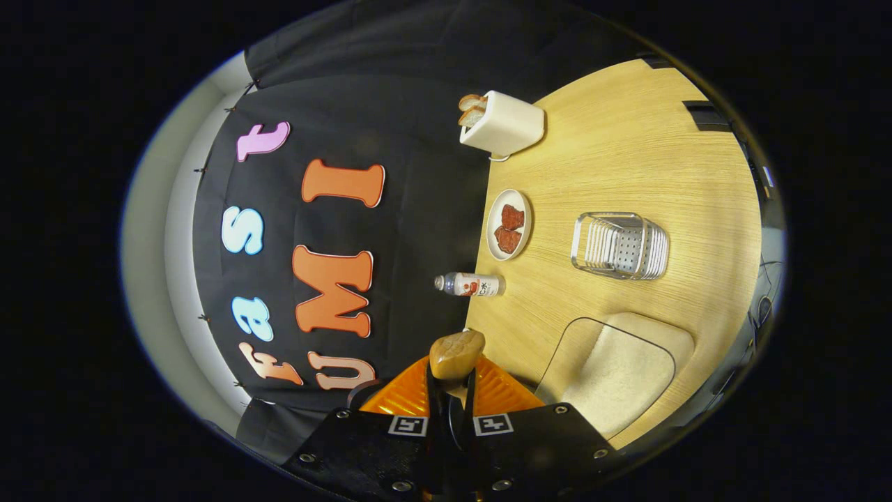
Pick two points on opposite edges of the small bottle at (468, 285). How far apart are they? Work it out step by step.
Physical size ~ 18.6 cm
Opposite edges: (434, 283), (503, 287)
Apparent size = sqrt((503 - 434)**2 + (287 - 283)**2) = 69 px
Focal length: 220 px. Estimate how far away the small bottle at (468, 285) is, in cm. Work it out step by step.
Depth = focal length * physical size / apparent size = 220 * 18.6 / 69 = 59.3 cm
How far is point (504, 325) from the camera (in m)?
0.60
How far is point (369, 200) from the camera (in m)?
0.70
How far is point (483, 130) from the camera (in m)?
0.43
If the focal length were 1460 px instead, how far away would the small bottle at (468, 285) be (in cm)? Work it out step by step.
Depth = focal length * physical size / apparent size = 1460 * 18.6 / 69 = 393.6 cm
